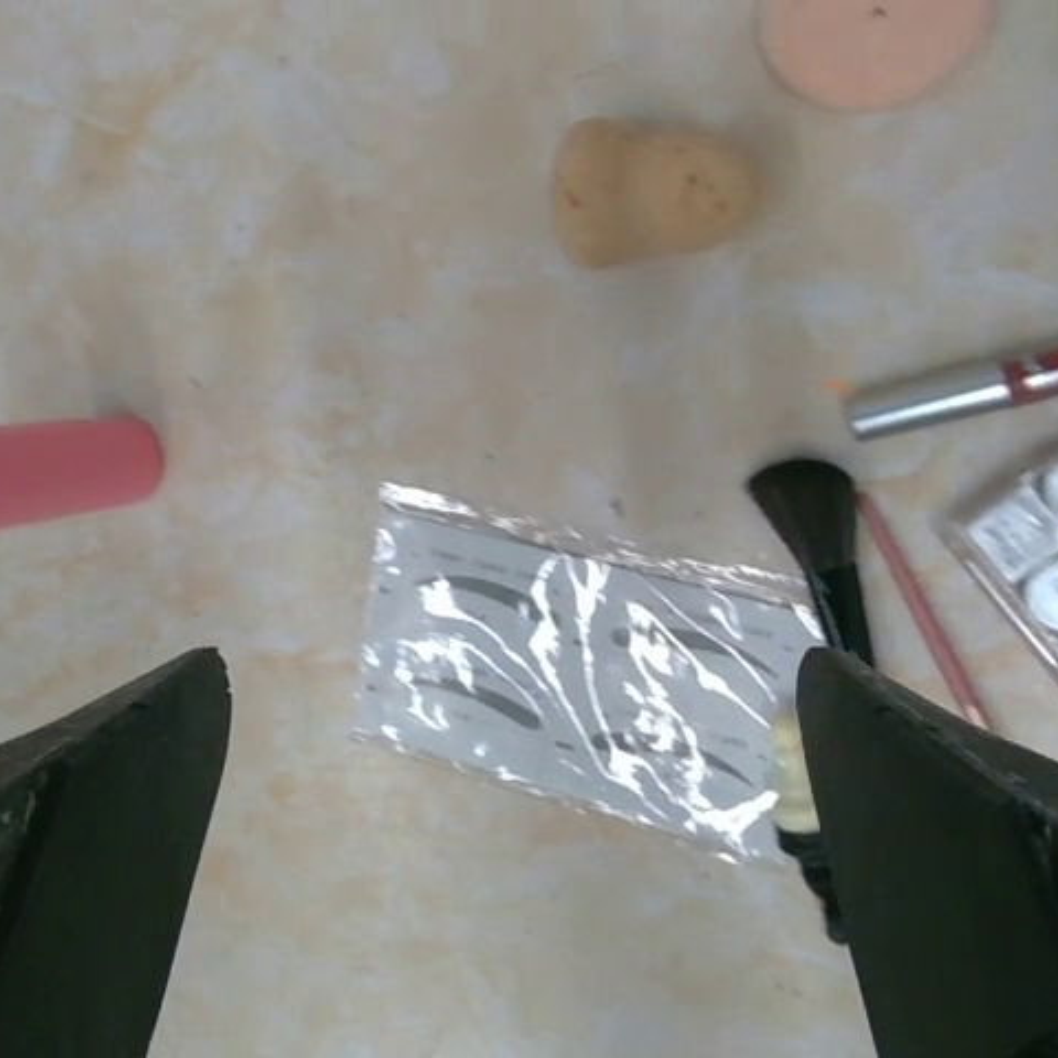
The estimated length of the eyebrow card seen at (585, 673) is 0.139 m.
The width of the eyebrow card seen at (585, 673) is 0.087 m.
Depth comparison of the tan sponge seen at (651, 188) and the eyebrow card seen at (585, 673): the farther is the eyebrow card.
